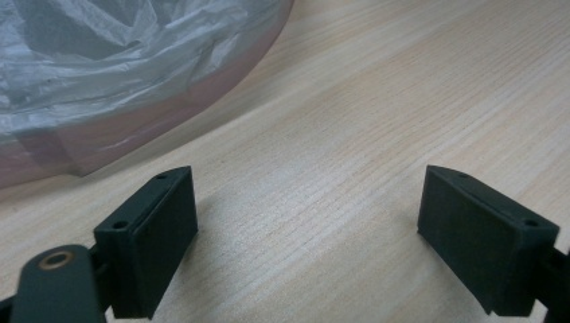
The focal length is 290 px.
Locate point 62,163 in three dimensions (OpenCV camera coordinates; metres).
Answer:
(-0.081, 0.001, 0.106)

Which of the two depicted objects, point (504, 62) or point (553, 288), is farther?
point (504, 62)

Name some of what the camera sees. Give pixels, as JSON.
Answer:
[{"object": "bag", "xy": [101, 74]}]

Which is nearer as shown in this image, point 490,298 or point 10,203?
point 490,298

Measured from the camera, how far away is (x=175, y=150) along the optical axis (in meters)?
0.12

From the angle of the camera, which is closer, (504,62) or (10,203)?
(10,203)

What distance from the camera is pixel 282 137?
12.3cm

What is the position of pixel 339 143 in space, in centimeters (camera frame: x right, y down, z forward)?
(2.3, -0.8, 12.2)

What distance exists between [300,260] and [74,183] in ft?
0.30

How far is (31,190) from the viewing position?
0.360 feet

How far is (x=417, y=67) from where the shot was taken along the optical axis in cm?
14.4

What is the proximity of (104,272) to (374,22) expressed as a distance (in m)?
0.17

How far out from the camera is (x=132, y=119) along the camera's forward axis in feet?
0.37

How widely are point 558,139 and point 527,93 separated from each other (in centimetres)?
2.6

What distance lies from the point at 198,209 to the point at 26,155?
60 millimetres

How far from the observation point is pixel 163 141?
121 mm

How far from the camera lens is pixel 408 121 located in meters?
0.13

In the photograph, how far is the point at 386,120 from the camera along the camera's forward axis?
12.8cm
